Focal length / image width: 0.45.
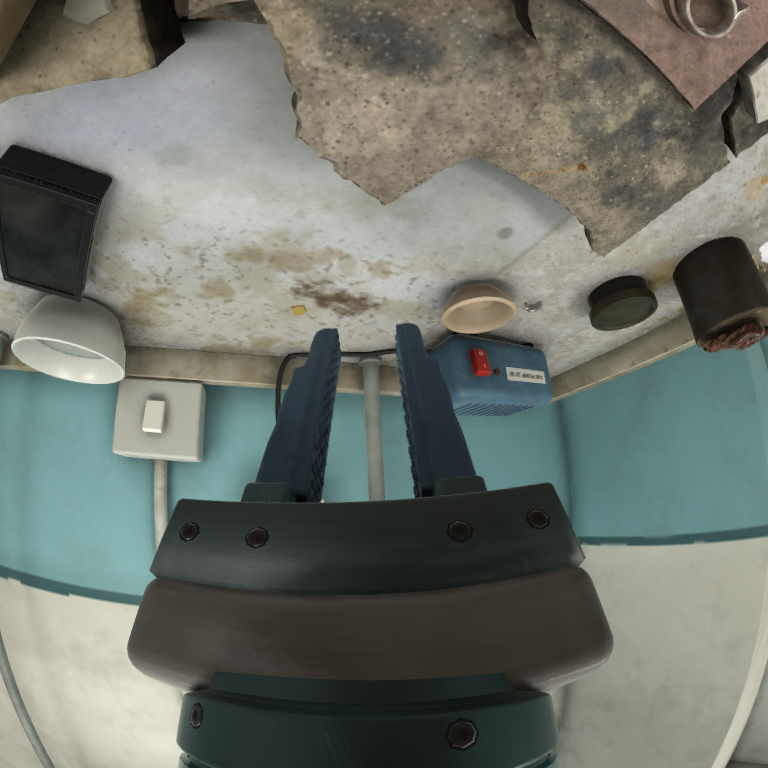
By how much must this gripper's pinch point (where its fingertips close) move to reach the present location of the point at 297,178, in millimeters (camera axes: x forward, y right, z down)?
(-19, -36, -83)

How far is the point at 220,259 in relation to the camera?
0.663 ft

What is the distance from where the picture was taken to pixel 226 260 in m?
0.204

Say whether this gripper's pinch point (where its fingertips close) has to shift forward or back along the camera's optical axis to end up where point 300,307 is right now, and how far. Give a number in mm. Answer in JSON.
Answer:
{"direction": "forward", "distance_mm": 106}

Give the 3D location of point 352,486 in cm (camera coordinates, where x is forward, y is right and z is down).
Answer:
(41.0, -3.9, 12.7)

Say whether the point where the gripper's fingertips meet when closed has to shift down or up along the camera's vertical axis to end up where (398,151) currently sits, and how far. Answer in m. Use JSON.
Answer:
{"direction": "up", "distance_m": 0.047}

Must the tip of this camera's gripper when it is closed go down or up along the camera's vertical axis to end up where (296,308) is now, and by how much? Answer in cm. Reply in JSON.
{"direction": "up", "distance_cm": 4.2}

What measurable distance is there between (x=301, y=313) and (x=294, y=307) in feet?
0.036

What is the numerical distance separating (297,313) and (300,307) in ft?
0.035

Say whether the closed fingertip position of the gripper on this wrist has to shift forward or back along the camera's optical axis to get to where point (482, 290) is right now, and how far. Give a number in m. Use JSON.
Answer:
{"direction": "forward", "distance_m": 0.071}

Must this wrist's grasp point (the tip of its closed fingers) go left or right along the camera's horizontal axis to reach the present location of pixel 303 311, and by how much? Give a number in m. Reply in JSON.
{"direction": "left", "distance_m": 0.060}

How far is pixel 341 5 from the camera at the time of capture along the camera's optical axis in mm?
40

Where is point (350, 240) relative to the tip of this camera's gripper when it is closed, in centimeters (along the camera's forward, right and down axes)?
(3.3, -1.3, -6.8)

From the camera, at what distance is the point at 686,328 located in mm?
288

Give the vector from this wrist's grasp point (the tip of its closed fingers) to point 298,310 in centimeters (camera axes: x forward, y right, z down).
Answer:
(11.0, -6.4, -4.1)

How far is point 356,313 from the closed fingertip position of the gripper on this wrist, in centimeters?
13.4

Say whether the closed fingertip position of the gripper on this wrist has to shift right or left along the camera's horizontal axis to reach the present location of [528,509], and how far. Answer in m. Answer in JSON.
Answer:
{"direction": "right", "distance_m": 0.035}

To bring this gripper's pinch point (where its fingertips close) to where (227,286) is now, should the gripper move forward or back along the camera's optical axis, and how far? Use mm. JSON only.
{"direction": "forward", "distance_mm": 67}

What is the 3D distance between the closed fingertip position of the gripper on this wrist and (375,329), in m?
0.163
